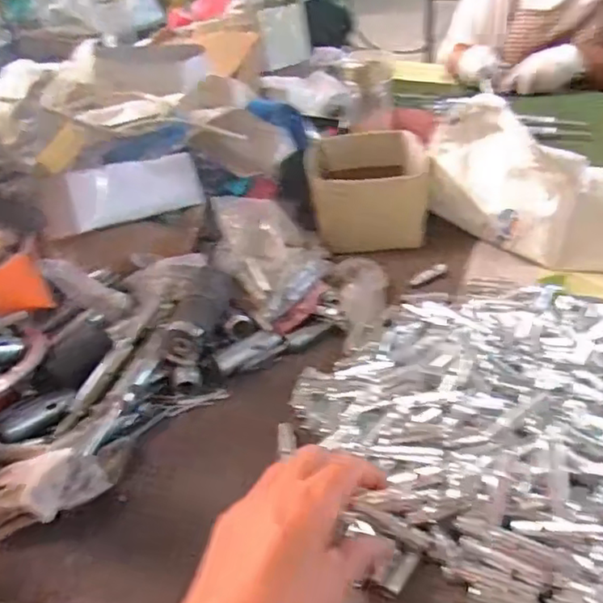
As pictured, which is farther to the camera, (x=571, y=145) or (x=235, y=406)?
(x=571, y=145)

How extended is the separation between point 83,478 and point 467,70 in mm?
1168

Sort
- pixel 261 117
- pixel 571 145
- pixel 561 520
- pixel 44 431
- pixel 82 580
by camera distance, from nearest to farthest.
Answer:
pixel 561 520 < pixel 82 580 < pixel 44 431 < pixel 261 117 < pixel 571 145

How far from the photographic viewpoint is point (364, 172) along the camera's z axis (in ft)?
2.880

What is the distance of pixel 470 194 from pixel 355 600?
492mm

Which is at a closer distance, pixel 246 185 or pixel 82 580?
pixel 82 580

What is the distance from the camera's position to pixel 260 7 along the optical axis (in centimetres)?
111.1

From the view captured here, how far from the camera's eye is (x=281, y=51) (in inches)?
43.38

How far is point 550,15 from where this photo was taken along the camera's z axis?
4.363 ft

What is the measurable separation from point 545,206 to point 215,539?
49.7 centimetres

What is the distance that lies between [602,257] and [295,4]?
0.740 meters

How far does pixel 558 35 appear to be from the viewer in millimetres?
1324

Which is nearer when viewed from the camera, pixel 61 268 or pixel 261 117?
pixel 61 268

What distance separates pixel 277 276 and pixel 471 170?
266mm

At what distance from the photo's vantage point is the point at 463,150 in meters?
0.714

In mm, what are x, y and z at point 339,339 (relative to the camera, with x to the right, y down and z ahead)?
(40, 40, 645)

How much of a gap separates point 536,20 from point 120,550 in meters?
1.371

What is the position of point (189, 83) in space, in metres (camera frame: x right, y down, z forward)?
(-0.141, -0.274, 0.770)

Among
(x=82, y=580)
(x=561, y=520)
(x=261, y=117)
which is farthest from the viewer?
(x=261, y=117)

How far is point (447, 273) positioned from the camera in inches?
28.06

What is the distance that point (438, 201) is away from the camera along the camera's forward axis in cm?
76.7

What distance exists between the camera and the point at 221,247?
0.662m

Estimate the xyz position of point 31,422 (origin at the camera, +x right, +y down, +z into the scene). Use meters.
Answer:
(-0.234, 0.105, 0.531)
